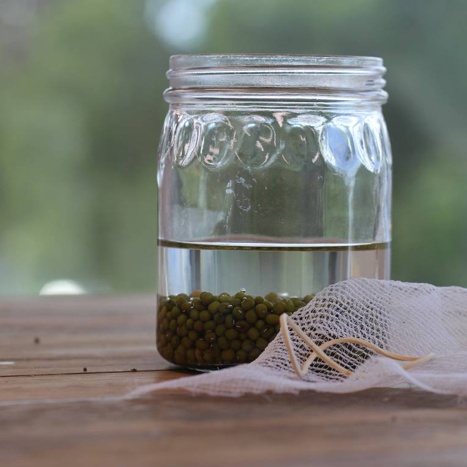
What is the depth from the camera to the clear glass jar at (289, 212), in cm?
59.4
